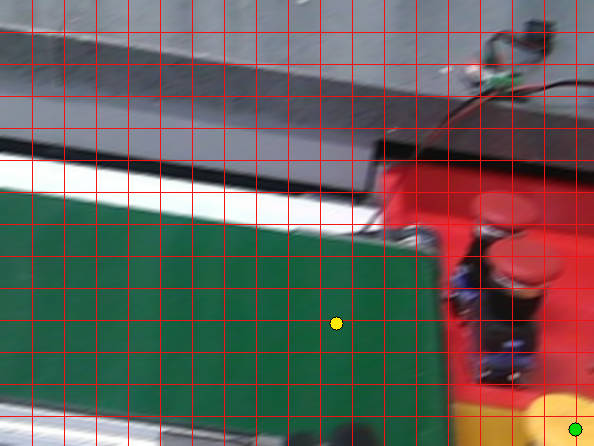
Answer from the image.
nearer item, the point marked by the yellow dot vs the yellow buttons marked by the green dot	yellow buttons marked by the green dot
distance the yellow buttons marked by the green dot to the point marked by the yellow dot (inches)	4
